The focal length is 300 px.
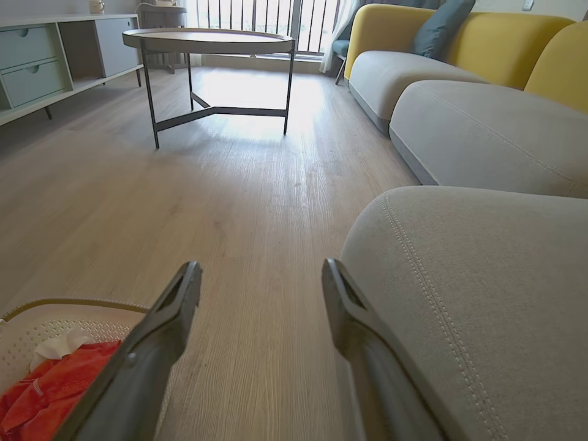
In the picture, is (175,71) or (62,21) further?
(175,71)

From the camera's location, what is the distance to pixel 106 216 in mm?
926

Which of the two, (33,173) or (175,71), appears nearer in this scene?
(33,173)

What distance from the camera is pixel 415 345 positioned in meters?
0.31

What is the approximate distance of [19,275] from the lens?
2.280ft

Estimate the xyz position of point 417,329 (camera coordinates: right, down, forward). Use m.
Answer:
(0.120, 0.107, 0.314)

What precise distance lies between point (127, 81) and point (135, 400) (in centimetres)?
299.5

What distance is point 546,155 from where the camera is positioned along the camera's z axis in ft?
2.27

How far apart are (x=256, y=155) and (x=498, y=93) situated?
0.94 metres

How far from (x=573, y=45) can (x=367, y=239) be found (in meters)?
1.45

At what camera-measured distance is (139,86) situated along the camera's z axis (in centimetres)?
231.0

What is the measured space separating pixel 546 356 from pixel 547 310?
53mm

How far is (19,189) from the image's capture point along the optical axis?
1.01 meters

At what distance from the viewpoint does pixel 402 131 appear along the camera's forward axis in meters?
1.40

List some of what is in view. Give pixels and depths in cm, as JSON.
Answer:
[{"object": "seat", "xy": [510, 294], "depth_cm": 30.3}]

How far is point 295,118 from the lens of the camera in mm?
1907

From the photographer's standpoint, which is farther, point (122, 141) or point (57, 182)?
point (122, 141)

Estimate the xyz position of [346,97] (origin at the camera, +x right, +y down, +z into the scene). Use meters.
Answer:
(0.405, -0.959, 2.431)
